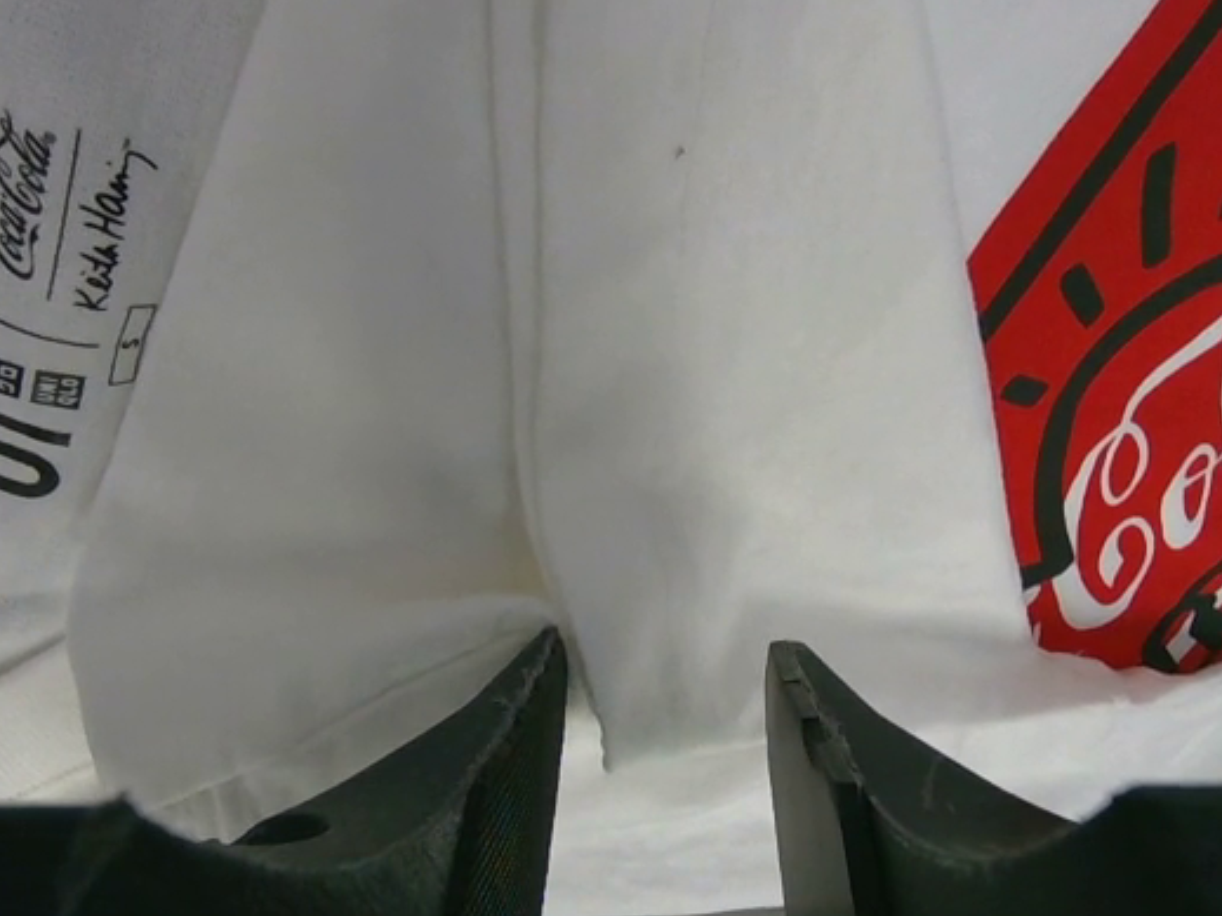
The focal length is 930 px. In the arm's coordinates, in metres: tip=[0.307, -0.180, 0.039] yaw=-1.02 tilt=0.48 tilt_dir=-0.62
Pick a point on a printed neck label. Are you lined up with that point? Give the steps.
Printed neck label: pixel (45, 302)
Where the gripper would land: (626, 584)
Error right in the picture: about -0.066 m
Error up in the picture: about 0.064 m
Picture right, in the arm's axes = (cos(yaw), sin(yaw)) = (cos(-1.02), sin(-1.02)) = (0.523, -0.852)
Picture up, in the arm's axes = (-sin(yaw), cos(yaw)) = (0.852, 0.523)
Move = error right * picture right + error up * picture up = -0.066 * (0.523, -0.852) + 0.064 * (0.852, 0.523) = (0.020, 0.090) m
New position = tip + move = (0.307, -0.180) + (0.020, 0.090) = (0.327, -0.090) m
Distance to move = sqrt(0.020^2 + 0.090^2) = 0.092 m
Lined up (within 0.02 m)? 0.092 >= 0.02, so no
